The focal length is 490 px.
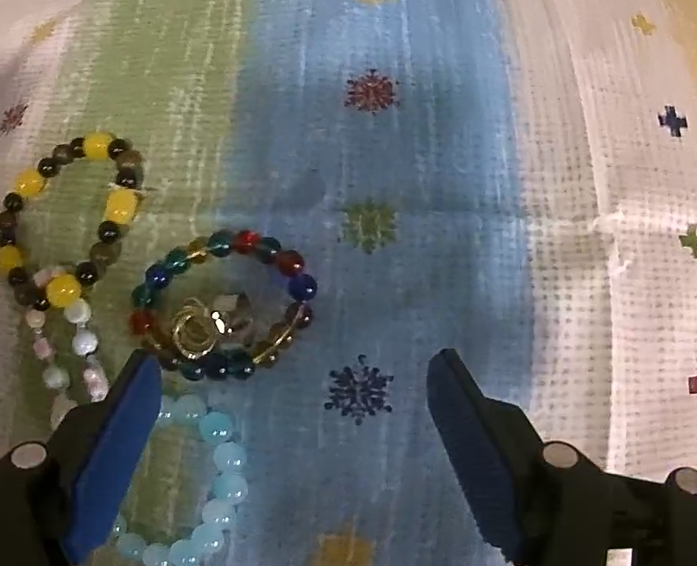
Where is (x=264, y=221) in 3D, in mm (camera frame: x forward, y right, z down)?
(177, -31, -23)

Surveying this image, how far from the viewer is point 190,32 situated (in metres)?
0.205

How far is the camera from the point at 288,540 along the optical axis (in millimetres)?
149

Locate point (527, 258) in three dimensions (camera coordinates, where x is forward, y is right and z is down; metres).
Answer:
(0.167, 0.064, -0.008)

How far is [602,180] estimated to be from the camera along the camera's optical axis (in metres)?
0.173

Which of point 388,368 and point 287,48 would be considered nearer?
point 388,368

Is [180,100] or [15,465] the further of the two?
[180,100]

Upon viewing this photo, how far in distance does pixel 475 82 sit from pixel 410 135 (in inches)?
1.55

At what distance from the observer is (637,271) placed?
0.164 metres

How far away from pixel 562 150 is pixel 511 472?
0.142 meters

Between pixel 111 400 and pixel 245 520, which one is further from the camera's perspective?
pixel 245 520

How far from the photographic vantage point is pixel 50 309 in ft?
0.576

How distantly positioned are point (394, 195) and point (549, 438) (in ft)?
0.340

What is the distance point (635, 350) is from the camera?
0.157 m

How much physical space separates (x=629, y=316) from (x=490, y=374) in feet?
0.194

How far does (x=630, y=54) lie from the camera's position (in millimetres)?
187

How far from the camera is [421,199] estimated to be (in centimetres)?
17.6
